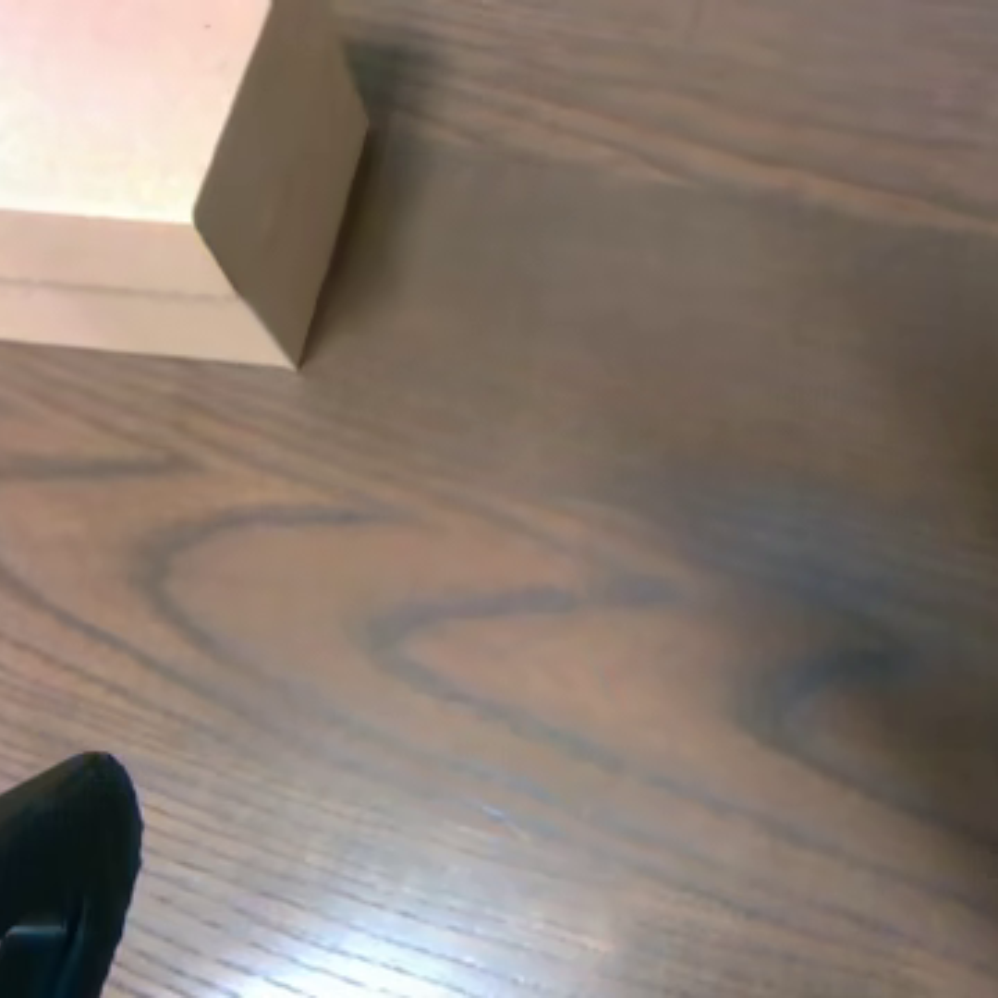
[INFO] the box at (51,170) height off gripper centerline, wrist view: 0.047 m up
[INFO] the box ahead of fingertips along the gripper's pointing direction: 0.229 m
[INFO] the box horizontal offset from tool tip: 0.165 m left
